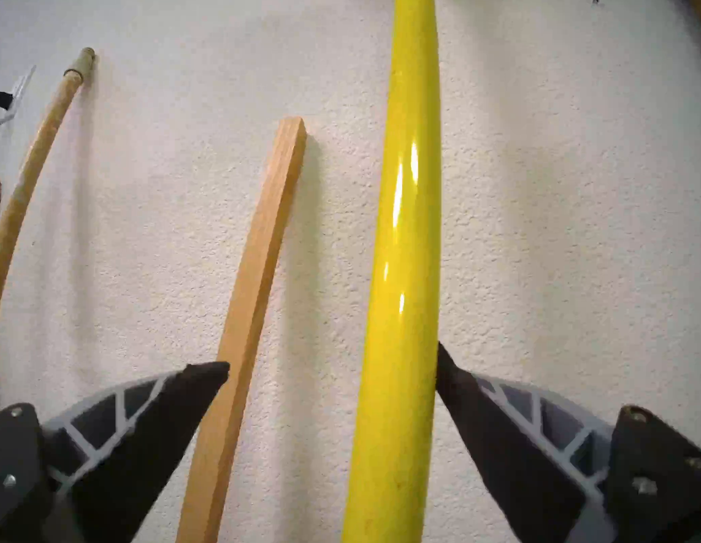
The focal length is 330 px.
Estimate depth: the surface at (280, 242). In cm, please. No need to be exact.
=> Approx. 24 cm
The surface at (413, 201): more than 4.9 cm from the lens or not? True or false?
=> True
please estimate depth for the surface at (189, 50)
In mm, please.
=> Approx. 340 mm
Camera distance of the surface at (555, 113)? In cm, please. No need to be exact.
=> Approx. 24 cm
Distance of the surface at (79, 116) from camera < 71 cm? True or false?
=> True
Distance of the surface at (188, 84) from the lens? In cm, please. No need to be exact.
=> Approx. 33 cm
